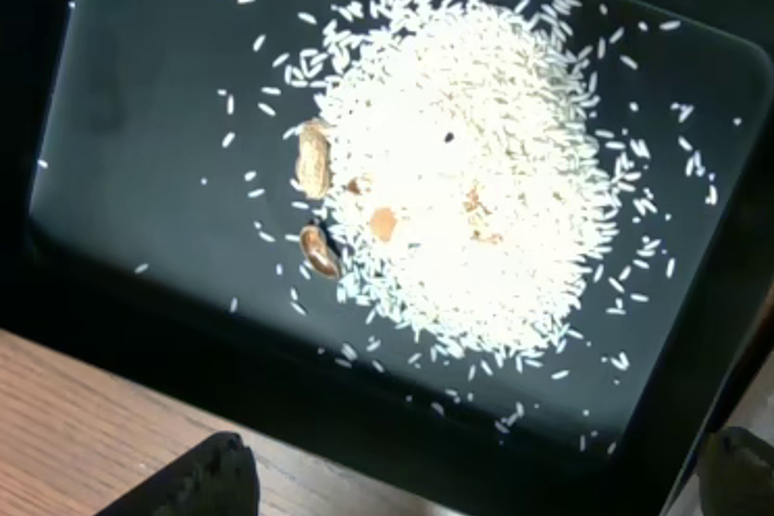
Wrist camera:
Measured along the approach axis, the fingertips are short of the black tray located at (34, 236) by 168 mm.
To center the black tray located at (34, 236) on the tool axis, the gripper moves 174 mm left and 49 mm down.
